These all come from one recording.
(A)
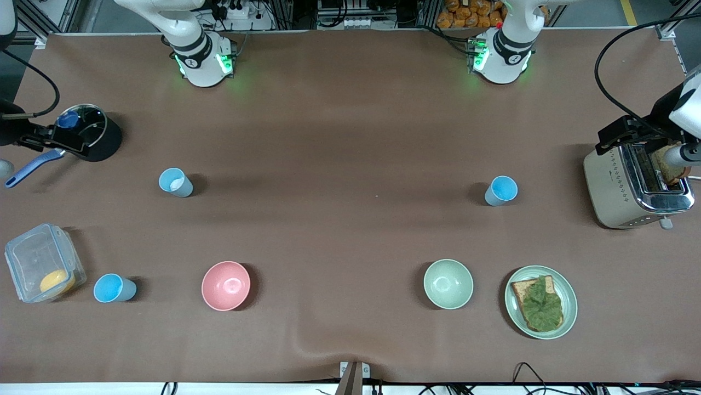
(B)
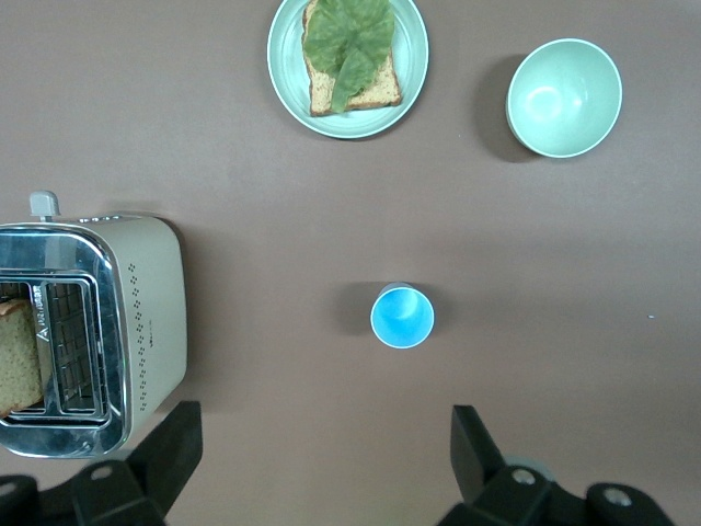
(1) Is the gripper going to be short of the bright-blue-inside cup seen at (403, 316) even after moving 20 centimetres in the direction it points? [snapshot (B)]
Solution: Yes.
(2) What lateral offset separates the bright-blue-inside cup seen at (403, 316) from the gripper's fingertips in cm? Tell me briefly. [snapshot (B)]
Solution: Approximately 7.8 centimetres right.
